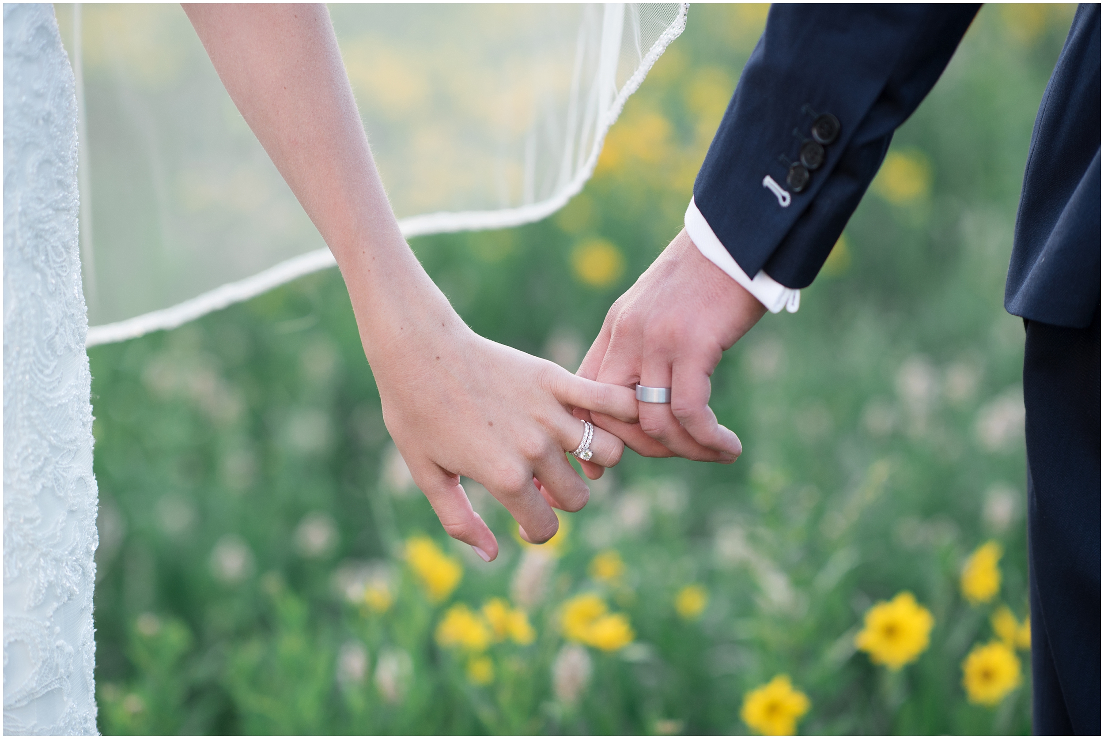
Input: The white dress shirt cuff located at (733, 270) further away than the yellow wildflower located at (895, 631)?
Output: Nope.
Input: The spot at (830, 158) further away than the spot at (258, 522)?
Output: Nope.
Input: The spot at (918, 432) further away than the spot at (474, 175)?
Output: Yep.
